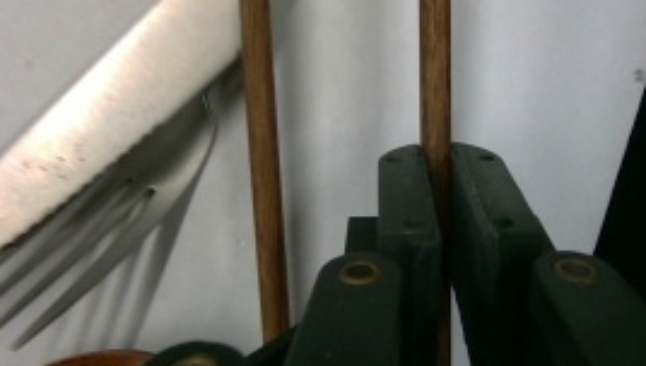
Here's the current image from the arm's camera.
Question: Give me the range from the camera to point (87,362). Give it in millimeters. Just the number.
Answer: 115

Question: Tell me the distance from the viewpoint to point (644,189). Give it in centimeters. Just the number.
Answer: 12.8

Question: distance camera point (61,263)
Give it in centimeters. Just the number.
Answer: 12.1

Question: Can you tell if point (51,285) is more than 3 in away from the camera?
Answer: Yep.

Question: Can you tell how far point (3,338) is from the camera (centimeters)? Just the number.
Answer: 13.0

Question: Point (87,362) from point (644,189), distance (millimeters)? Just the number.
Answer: 136

